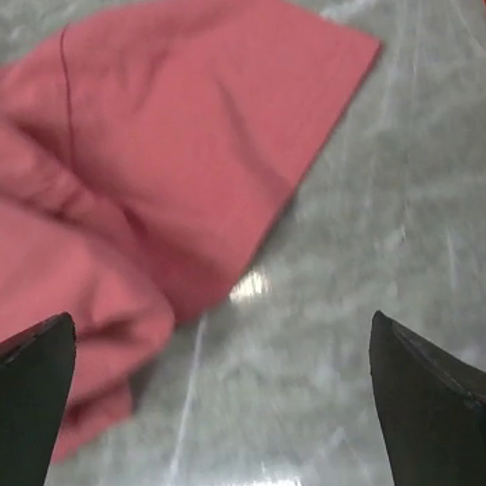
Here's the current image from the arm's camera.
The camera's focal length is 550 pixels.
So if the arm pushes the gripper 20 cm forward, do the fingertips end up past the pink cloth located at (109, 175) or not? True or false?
true
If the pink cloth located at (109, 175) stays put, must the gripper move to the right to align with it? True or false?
false
